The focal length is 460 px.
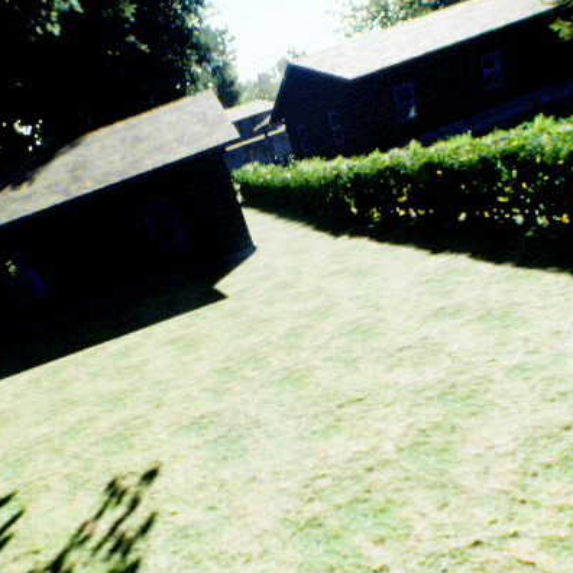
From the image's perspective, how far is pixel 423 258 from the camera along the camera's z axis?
389 inches

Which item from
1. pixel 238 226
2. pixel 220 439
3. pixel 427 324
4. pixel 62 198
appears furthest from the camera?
pixel 238 226

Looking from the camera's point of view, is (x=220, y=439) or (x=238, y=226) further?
(x=238, y=226)

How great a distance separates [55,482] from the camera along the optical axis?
5864 millimetres

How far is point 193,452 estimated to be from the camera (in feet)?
18.3

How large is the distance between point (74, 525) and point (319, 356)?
3.95m

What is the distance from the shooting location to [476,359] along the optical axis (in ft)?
18.5

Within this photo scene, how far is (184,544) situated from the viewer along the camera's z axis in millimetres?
4122

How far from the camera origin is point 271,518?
13.5 feet

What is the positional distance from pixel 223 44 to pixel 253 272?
3322 cm

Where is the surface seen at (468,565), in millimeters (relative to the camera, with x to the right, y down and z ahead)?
(1285, 1983, 3170)

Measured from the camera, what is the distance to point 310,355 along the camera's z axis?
7.17 m

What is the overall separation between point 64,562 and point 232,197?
41.5 ft

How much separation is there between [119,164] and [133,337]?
6.60m

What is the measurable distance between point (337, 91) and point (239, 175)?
12852 mm

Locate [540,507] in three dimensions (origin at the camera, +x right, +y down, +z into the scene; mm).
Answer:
(1920, 1684, 3461)

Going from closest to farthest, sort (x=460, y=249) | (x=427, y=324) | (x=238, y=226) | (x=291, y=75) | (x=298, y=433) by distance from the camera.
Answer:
(x=298, y=433) → (x=427, y=324) → (x=460, y=249) → (x=238, y=226) → (x=291, y=75)

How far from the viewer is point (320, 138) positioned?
27871mm

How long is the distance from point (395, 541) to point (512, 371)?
2.59 m

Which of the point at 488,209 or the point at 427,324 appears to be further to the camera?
the point at 488,209

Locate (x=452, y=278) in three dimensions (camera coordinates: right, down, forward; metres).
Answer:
(2.88, -0.10, 8.33)

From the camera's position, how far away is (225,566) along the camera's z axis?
3.75 meters

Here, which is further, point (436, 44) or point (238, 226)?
point (436, 44)
